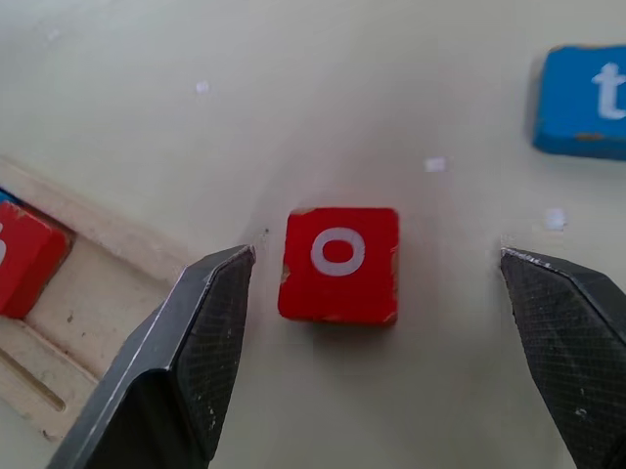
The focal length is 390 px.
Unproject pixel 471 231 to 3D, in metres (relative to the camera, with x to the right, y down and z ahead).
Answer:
(0.045, -0.001, 0.104)

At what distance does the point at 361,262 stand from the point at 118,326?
2.93 inches

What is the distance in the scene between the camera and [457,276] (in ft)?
0.331

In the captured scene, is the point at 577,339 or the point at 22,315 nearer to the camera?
the point at 577,339

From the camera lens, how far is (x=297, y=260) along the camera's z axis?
0.096 metres

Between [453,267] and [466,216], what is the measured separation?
0.050 ft

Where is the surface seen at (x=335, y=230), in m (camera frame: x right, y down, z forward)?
(0.007, -0.001, 0.097)

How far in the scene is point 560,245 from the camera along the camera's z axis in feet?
0.324

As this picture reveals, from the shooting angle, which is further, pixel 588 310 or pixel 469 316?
pixel 469 316

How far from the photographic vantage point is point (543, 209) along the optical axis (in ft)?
0.337

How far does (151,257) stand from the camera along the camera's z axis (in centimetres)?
11.8

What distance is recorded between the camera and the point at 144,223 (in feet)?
0.405

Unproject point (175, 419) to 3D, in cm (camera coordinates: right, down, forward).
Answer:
(-2.1, 2.9, 6.1)

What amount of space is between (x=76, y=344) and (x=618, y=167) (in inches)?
6.35

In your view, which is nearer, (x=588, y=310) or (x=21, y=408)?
(x=588, y=310)

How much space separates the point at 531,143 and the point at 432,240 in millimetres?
41

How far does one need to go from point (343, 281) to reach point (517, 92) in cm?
8.0

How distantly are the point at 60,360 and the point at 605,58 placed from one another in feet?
0.575

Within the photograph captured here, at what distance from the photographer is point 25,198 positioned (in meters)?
0.136

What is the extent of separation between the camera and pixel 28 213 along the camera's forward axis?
0.128 metres

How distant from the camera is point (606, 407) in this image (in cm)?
6.1
